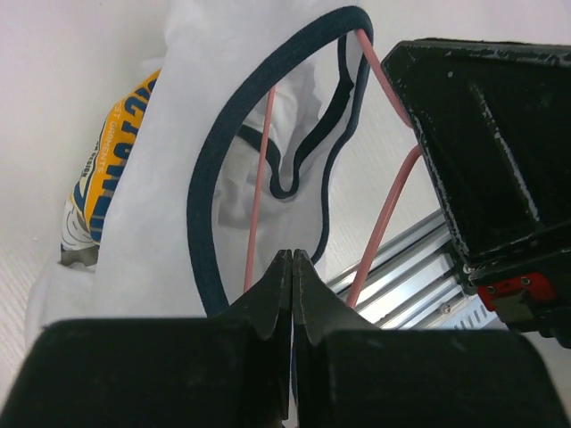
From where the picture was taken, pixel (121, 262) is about 227 mm away.
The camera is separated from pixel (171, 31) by 214 mm.
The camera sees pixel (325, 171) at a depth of 314 mm.
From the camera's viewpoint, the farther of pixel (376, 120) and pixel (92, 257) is pixel (376, 120).
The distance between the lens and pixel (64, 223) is 255 mm.
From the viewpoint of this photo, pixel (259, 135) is 266 mm away.
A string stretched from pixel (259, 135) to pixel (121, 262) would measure 132 mm.
